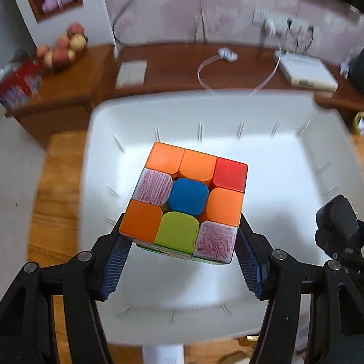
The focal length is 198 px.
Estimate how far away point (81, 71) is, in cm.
67.0
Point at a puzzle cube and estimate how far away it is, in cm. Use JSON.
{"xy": [184, 202], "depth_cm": 9.7}
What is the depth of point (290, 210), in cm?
22.5
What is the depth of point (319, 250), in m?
0.195
